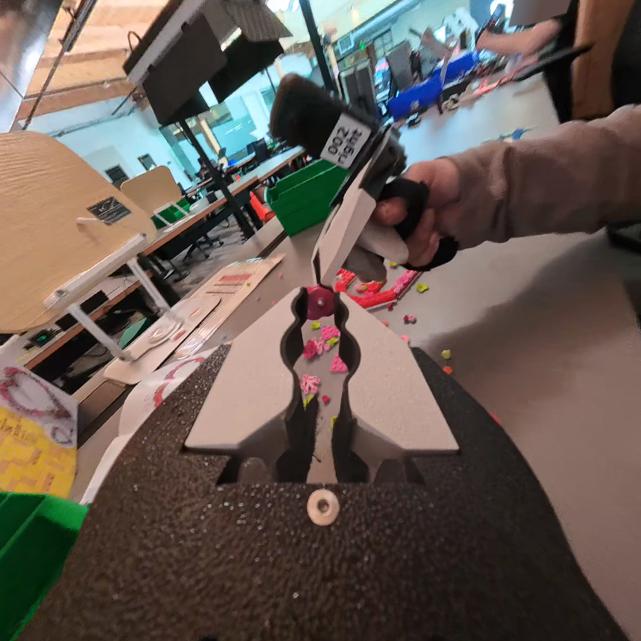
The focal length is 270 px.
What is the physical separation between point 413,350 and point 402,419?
3.0 cm

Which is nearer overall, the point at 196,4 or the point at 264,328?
the point at 264,328

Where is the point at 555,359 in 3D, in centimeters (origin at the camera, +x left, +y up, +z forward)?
(-18.6, -3.1, 21.3)

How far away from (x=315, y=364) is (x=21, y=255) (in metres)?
0.430

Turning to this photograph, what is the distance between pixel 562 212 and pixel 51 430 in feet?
2.092

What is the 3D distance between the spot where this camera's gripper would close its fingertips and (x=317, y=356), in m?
0.181

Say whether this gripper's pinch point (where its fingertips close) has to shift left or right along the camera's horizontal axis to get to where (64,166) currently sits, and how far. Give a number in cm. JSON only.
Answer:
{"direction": "left", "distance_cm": 44.9}

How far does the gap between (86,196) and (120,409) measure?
379 millimetres

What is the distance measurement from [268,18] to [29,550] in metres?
0.835

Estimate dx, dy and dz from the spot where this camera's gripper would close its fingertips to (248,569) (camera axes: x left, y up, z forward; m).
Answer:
(0.012, -0.054, -0.110)

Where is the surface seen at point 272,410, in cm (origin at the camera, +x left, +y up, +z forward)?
(1.3, -2.4, 7.2)

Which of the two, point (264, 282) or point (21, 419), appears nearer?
point (21, 419)

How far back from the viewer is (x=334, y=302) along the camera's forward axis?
0.146m

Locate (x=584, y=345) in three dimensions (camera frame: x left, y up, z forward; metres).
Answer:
(-0.208, -0.020, 0.211)

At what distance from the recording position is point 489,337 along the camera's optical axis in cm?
25.1

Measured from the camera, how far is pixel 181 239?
1793 mm

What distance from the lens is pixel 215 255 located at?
396.5cm

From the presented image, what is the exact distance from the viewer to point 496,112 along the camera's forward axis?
88.5 cm

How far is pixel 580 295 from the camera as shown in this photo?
0.803 feet

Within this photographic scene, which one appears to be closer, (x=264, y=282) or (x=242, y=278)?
(x=264, y=282)

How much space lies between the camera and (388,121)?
1.684 m

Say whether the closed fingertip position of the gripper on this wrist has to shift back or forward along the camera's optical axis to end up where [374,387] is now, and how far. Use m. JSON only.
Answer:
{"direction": "back", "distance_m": 0.073}

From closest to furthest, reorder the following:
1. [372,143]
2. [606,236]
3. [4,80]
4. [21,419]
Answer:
[372,143]
[606,236]
[21,419]
[4,80]

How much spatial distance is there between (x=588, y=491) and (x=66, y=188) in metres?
0.732

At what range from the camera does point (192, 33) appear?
461mm

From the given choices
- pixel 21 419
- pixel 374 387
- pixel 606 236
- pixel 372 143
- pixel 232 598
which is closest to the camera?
pixel 232 598

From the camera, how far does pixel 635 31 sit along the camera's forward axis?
2.922 feet
